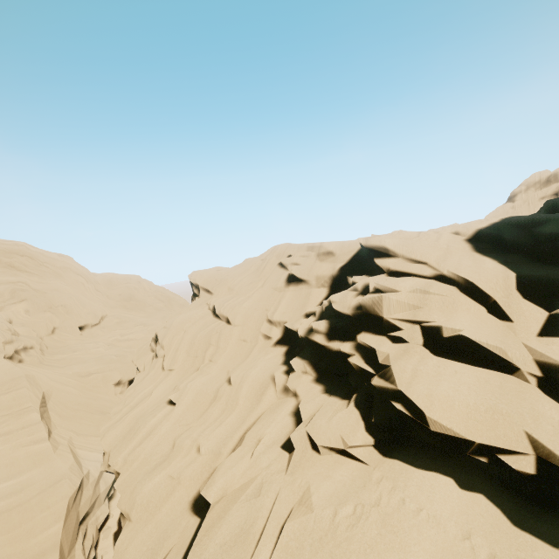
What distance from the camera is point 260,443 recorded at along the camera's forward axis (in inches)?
207

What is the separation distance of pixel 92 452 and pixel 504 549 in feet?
80.7

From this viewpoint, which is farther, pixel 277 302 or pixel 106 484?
pixel 106 484

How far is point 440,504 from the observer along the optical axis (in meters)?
3.43

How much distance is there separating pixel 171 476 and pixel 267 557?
12.1 ft

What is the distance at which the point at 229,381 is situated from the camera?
843 centimetres

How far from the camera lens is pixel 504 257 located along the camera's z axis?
5.73 meters

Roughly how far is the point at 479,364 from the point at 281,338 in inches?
227

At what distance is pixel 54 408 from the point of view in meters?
20.4

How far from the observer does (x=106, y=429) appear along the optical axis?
8703 mm

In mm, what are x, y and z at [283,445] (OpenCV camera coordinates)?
(72, 3049, 5148)

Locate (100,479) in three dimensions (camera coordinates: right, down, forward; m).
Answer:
(-12.12, 13.54, 18.88)

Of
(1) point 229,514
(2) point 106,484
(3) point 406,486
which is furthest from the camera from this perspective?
(2) point 106,484

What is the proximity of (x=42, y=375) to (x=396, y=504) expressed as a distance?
1071 inches

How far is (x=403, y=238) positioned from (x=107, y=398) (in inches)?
1128

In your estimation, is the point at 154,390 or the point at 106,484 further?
the point at 106,484

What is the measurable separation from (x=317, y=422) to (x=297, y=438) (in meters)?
0.44

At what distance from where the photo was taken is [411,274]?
20.5 feet

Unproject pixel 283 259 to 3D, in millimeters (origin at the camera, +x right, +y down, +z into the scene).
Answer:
(174, -868, 12352)

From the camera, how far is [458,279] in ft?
17.6

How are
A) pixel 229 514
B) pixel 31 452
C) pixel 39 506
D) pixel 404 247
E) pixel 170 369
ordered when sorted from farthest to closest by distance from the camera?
pixel 31 452 > pixel 39 506 > pixel 170 369 > pixel 404 247 > pixel 229 514

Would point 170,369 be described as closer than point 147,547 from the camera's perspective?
No

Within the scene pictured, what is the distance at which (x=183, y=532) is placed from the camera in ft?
16.7
